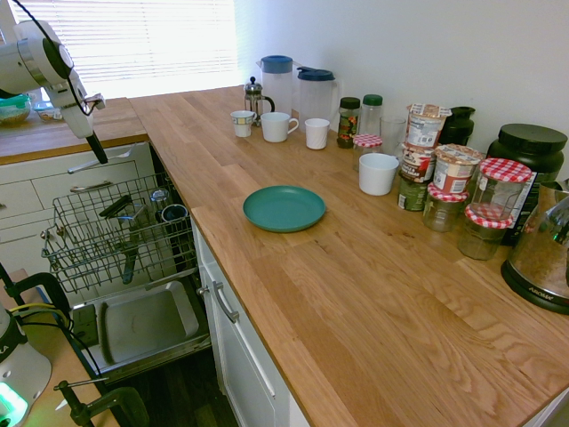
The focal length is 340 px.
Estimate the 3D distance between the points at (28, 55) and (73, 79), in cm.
13.2
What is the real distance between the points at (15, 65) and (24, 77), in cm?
2.6
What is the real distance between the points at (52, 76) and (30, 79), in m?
0.042
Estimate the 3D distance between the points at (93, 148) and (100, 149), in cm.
1.8
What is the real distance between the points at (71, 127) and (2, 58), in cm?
17.9
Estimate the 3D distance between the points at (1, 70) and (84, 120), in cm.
17.3
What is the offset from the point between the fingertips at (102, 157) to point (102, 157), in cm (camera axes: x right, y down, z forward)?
0.5, 0.1, -0.9
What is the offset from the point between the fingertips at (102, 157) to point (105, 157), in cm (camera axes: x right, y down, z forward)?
1.1, -0.1, -0.7
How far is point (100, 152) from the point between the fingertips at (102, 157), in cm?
2.4
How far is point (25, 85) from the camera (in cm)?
73.8
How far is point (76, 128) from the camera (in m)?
0.830
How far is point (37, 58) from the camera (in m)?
0.714
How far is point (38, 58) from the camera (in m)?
0.715
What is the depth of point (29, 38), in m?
0.726
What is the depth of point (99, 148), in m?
0.947
